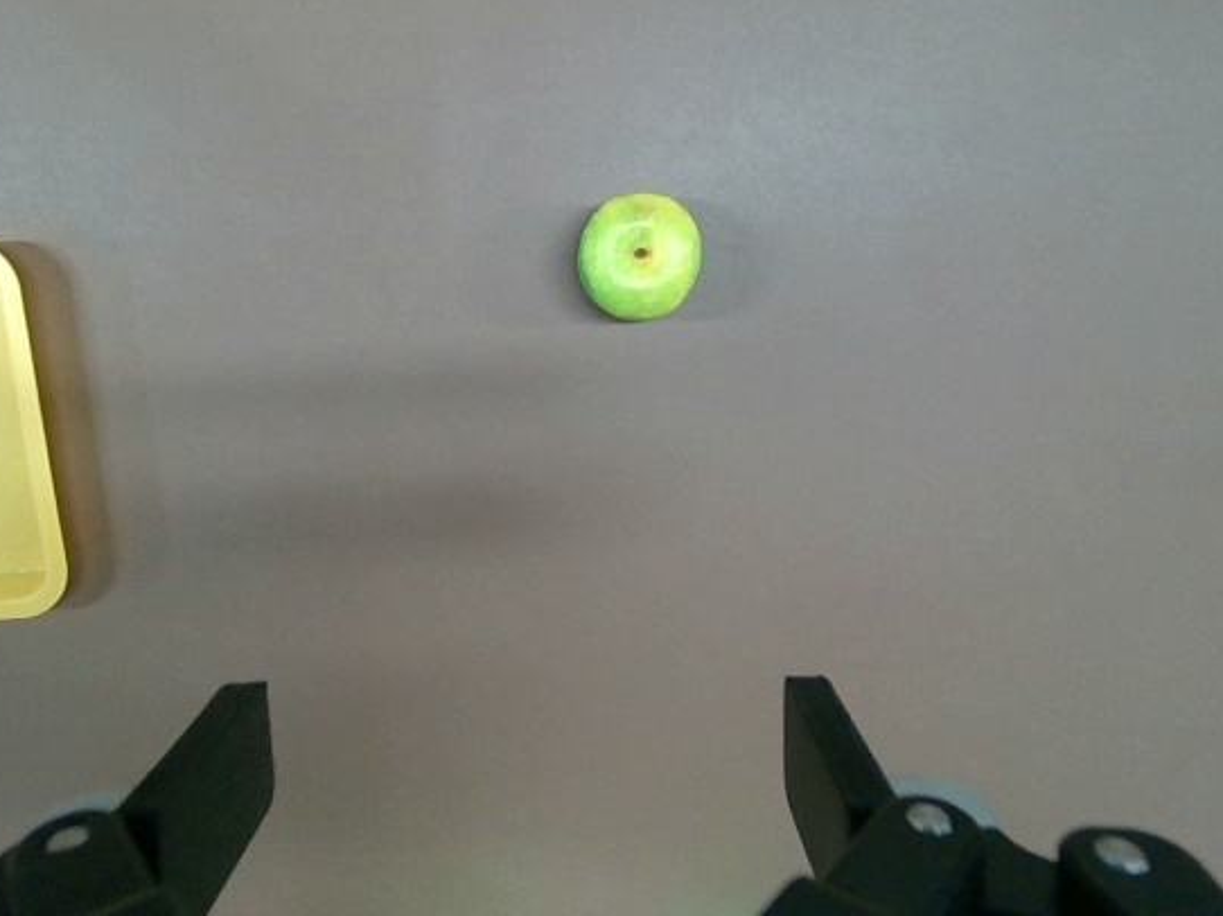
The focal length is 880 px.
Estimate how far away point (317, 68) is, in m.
0.568
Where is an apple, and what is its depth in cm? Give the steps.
Position in the image: (637, 256)
Opposite edges: (639, 192), (639, 319)
Apparent size = 319 - 192 = 127 px
Physical size: about 7.6 cm
Distance from the camera = focal length * physical size / apparent size = 880 * 7.6 / 127 = 52.7 cm
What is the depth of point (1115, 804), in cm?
64.1
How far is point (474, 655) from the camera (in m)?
0.634
